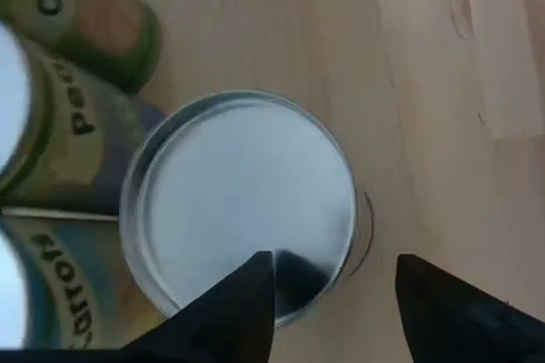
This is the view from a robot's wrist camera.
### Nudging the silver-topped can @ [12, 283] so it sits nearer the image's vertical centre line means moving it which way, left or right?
right

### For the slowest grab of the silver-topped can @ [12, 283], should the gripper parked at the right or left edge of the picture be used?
right

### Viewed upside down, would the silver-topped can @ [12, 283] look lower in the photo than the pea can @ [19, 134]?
no

